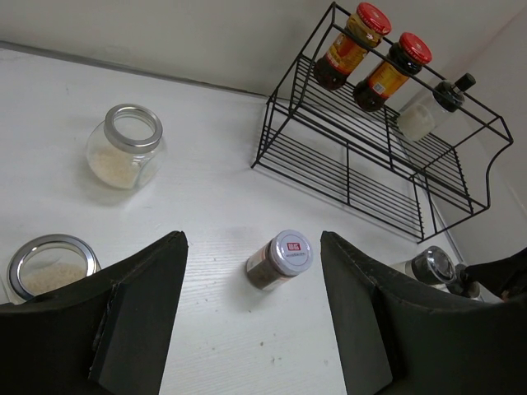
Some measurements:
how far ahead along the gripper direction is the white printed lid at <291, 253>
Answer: 13.6 cm
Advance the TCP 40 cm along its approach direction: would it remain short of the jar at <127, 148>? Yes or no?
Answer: no
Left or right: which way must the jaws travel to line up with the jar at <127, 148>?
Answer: left
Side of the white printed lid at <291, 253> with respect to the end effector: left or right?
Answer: right
